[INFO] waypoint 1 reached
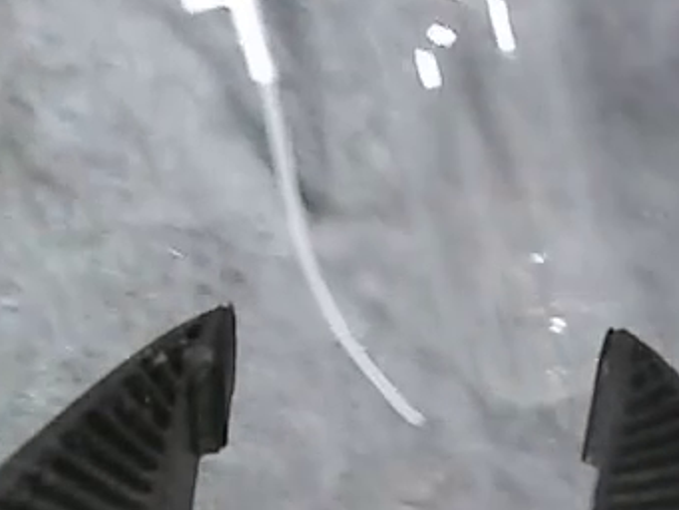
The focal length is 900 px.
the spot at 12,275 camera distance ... 21.7 cm
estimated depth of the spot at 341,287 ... 22.1 cm
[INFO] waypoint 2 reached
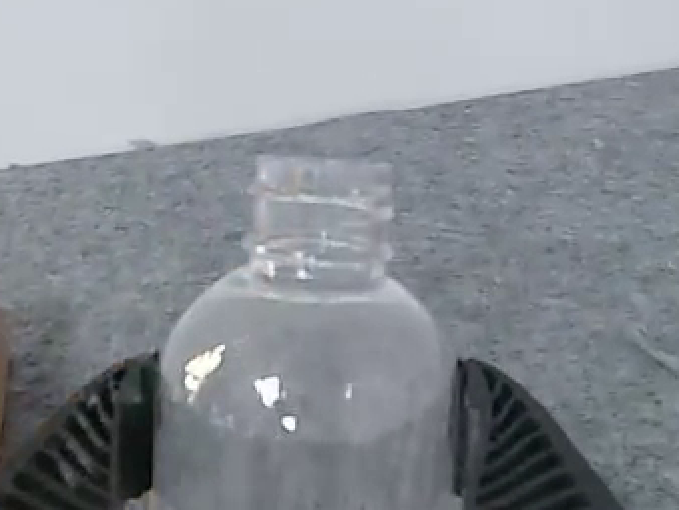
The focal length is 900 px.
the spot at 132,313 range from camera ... 35.4 cm
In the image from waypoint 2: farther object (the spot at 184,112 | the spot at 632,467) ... the spot at 184,112
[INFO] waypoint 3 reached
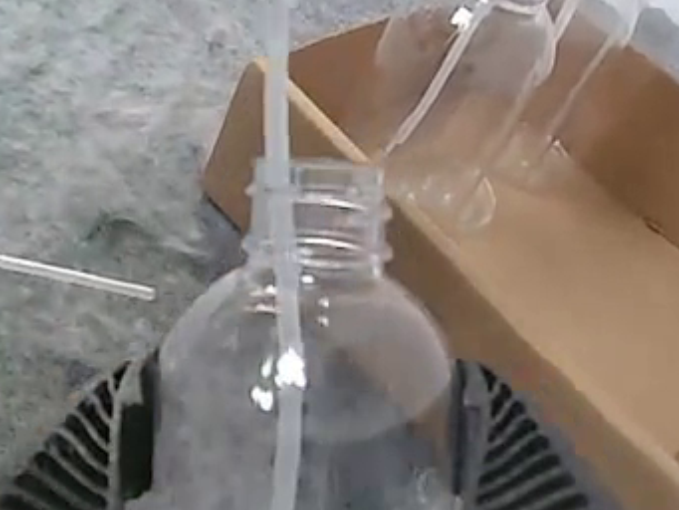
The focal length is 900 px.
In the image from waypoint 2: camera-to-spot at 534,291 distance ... 33.8 cm
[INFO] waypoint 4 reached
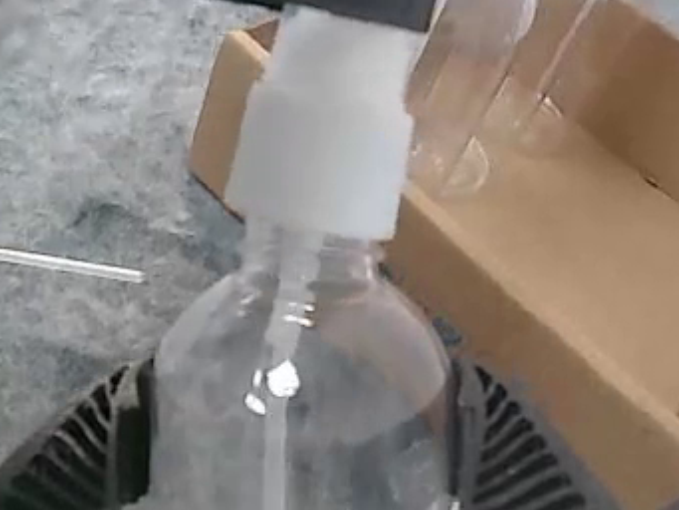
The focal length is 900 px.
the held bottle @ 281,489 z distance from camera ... 11.3 cm
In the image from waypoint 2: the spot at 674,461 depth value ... 27.4 cm
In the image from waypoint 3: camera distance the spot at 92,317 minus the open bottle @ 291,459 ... 10.7 cm
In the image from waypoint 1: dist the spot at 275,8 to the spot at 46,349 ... 10.2 cm
